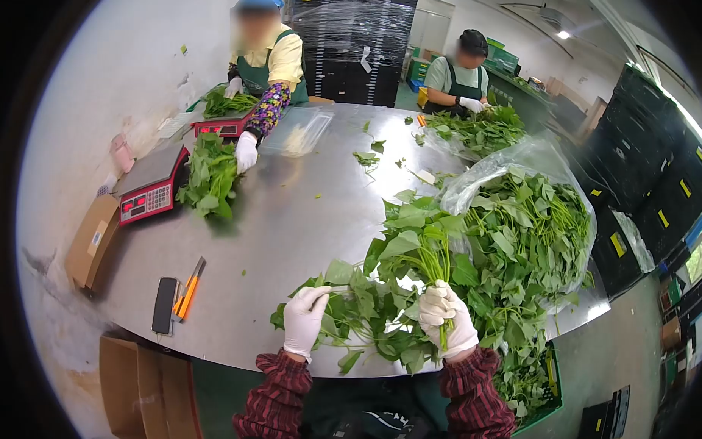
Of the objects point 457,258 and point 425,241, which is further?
point 457,258

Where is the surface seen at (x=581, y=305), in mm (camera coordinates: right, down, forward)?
(884, 324, 512)

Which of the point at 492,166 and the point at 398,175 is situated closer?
the point at 492,166

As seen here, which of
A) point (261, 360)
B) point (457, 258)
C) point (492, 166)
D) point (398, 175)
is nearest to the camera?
point (261, 360)

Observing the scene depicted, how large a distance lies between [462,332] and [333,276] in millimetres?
342

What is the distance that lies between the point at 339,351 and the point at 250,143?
0.692 metres

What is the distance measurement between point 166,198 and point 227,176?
291 millimetres

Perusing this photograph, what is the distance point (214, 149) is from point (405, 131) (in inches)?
33.56

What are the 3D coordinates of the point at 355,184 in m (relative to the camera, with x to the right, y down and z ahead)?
(0.015, -0.119, 0.783)

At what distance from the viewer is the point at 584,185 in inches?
30.35

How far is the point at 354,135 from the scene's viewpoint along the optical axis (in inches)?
38.57

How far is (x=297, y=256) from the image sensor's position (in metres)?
0.597

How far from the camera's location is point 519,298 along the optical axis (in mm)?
458

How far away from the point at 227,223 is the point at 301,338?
48.7 cm

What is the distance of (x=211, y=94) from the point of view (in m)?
0.835

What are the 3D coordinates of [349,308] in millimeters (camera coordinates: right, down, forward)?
(-7, 202, 502)

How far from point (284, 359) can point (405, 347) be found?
266 mm

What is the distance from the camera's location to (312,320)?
0.349 m

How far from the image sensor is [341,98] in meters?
2.374

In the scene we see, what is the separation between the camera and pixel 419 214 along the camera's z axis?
369 millimetres

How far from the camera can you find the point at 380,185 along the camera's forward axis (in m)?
0.795

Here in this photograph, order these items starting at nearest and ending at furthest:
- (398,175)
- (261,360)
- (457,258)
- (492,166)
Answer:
1. (261,360)
2. (457,258)
3. (492,166)
4. (398,175)
